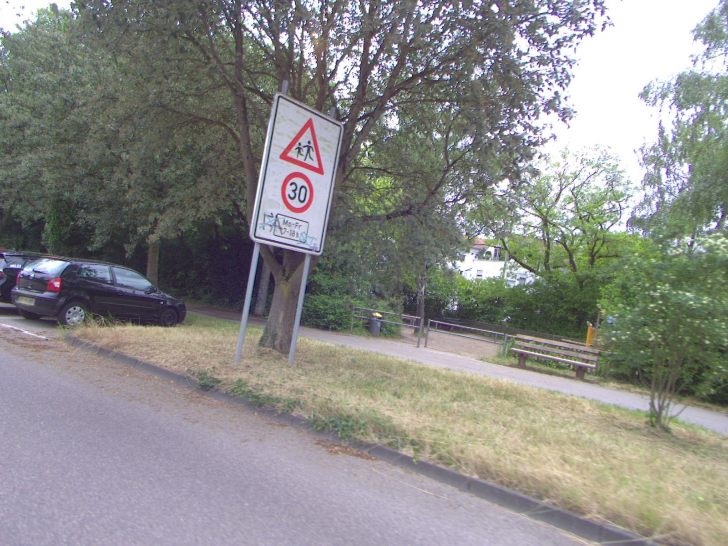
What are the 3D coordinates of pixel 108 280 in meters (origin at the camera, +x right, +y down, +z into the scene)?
(-5.89, 0.17, 10.26)

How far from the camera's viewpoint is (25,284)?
908cm

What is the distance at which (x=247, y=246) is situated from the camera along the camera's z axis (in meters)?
19.8

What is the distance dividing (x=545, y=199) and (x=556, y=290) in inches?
891

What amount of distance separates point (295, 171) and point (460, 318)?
33.3 metres

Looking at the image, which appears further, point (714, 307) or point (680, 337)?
point (680, 337)

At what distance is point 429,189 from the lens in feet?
26.6

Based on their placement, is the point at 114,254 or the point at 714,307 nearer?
the point at 714,307

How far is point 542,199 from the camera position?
8421 millimetres

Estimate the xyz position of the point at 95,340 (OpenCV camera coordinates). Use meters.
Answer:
(-4.43, 1.07, 7.32)

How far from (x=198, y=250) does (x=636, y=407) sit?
17.9 metres

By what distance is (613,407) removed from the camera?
26.2 ft

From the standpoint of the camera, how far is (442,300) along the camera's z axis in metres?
36.9

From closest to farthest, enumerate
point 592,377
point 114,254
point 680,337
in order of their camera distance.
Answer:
1. point 680,337
2. point 592,377
3. point 114,254

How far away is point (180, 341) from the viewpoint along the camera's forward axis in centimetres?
799

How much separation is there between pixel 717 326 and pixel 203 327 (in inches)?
408

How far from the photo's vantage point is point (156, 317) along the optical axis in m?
11.0

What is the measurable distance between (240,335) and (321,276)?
7019 mm

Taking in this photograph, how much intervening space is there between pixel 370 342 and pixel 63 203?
39.4 feet

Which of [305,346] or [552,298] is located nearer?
[305,346]

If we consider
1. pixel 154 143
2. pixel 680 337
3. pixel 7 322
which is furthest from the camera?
pixel 7 322

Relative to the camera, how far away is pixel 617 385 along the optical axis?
11761mm

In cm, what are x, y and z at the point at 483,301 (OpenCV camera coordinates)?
(955, 224, 3607)
